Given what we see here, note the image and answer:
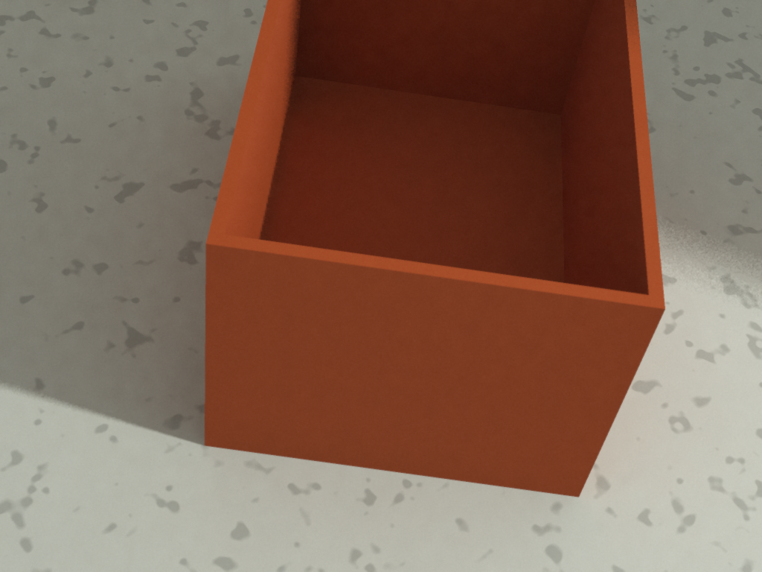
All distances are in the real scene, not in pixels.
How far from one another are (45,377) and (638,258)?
16.6cm

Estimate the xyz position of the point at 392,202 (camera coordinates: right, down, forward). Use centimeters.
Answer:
(0.4, -2.7, 39.0)

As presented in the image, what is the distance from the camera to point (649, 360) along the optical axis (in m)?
0.363

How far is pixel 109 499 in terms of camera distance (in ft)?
1.020

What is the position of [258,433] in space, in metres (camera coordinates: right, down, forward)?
(-0.033, 0.039, 0.318)

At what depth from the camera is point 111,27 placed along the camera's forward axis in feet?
1.435

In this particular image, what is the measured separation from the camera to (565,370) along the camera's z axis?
287mm

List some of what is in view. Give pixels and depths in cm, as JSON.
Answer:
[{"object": "bin", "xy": [443, 182], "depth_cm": 39.9}]

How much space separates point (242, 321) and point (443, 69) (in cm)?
16.9

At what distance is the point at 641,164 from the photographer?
29.8 cm

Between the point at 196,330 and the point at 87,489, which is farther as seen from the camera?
the point at 196,330

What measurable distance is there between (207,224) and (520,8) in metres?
0.126

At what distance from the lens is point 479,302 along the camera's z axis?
27.1cm

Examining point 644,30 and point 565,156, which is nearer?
point 565,156

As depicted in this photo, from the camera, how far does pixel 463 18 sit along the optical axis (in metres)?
0.402

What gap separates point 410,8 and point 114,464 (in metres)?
0.182

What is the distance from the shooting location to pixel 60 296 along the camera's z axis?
353 mm

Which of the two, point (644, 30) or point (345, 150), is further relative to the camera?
point (644, 30)
